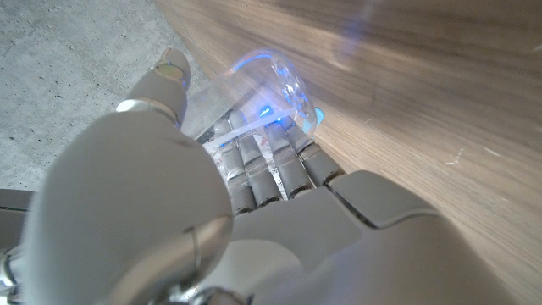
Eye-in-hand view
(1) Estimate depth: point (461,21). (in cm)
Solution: 7cm
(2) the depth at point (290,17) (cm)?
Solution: 15cm
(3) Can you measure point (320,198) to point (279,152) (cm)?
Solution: 5cm
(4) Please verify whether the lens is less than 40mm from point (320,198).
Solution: No
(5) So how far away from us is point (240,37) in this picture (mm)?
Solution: 253mm
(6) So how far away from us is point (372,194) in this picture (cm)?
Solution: 7cm
